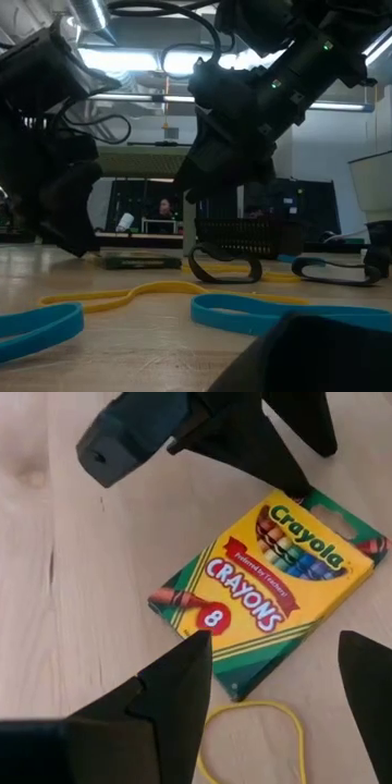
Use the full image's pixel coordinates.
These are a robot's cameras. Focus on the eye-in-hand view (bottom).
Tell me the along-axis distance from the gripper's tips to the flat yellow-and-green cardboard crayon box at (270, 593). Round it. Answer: 7 cm
